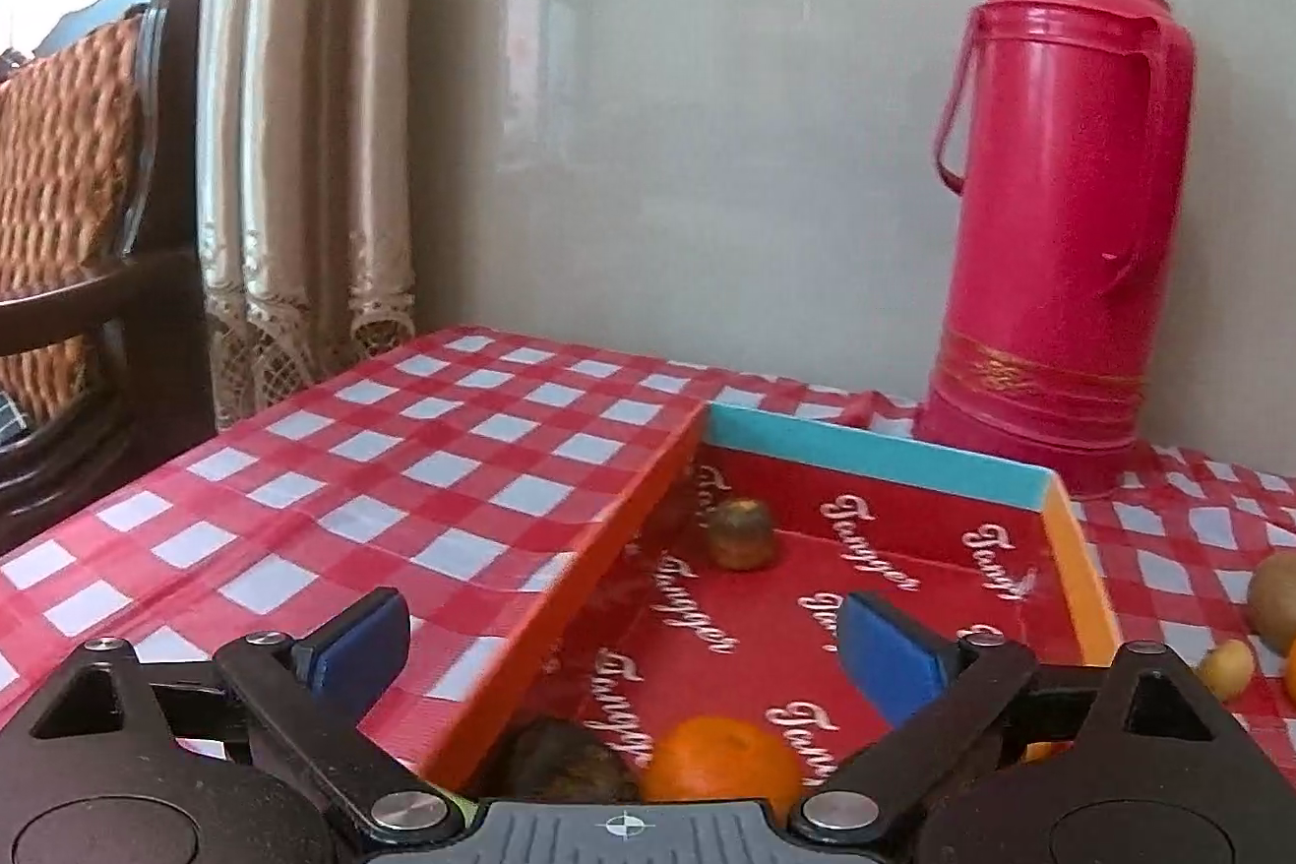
How broad is the dark brown fruit at column 743, row 542 (cm)? A rough figure will do. Number only. Answer: 3
The mandarin at column 710, row 756 or the dark brown fruit at column 743, row 542: which one is nearer the camera? Answer: mandarin
How far is it from the dark brown fruit at column 743, row 542 over to the mandarin at column 710, row 756 (cm)? A rough figure will do. Number only. Answer: 14
